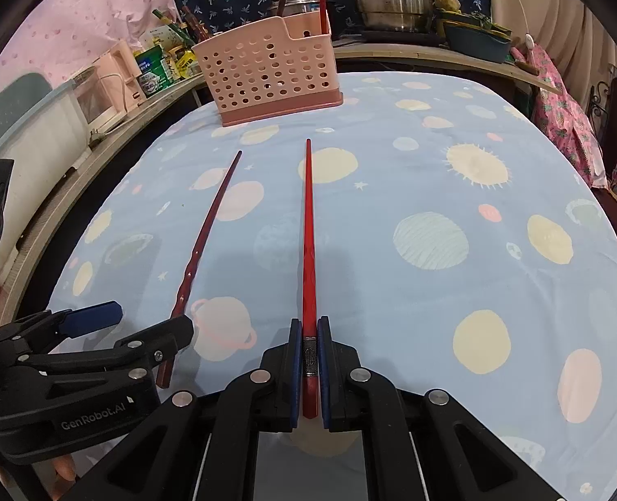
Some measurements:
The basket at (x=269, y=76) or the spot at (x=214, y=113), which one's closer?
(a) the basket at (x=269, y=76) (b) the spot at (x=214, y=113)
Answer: a
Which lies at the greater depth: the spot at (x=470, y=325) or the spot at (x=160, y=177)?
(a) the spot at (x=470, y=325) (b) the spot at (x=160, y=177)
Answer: b
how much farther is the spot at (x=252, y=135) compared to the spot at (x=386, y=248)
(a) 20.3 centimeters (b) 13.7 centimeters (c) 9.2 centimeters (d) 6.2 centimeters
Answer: b
